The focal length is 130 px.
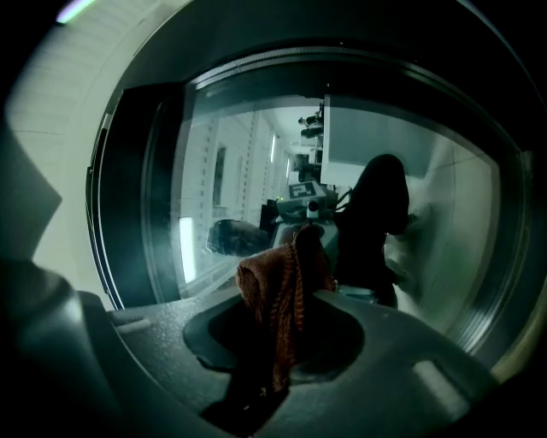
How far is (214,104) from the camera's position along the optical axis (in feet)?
0.627

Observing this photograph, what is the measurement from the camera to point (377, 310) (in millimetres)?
51

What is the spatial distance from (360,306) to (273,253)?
0.065 metres

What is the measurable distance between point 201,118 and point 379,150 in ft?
2.414

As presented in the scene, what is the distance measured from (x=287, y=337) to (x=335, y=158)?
704 mm

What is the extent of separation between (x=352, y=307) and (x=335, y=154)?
0.688 m

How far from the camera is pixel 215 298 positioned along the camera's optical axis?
0.068 metres

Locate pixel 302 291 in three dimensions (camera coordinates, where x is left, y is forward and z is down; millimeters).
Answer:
(-18, 79, 48)

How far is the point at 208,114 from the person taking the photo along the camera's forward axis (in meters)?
0.221

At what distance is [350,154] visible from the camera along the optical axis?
1.793 feet

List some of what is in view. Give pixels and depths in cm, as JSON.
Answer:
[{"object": "reddish cloth", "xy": [278, 291], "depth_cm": 8.1}]

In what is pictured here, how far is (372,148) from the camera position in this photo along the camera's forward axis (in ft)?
1.633

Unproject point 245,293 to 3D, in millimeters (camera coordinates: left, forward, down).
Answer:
(19, 76, 48)

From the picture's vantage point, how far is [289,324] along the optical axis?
0.071 m

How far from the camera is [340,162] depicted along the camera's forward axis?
578mm
